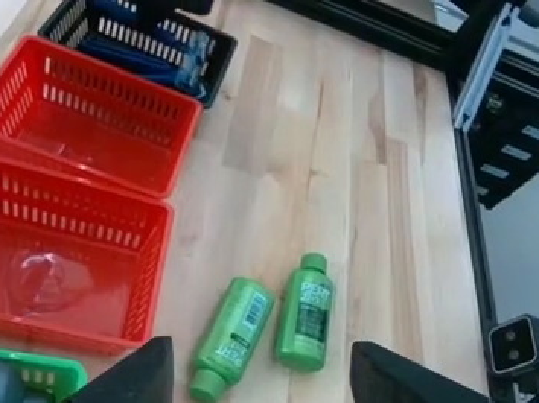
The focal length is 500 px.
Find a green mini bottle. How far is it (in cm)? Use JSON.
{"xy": [308, 304], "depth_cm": 38.5}
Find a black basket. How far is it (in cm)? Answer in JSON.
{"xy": [78, 23], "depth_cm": 46.4}
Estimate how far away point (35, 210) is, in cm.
36.1
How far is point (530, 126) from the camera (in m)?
0.709
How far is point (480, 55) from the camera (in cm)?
60.5
